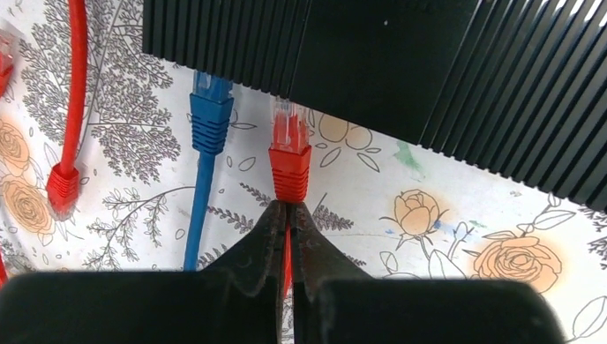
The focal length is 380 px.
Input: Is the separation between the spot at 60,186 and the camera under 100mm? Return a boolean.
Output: false
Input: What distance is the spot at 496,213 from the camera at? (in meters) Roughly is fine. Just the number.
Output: 0.13
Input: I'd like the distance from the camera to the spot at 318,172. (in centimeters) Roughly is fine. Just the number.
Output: 15
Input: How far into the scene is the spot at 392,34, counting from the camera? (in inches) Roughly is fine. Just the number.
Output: 4
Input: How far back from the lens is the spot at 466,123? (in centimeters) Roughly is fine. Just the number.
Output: 10
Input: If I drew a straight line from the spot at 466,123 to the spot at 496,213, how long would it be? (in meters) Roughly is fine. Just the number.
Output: 0.05
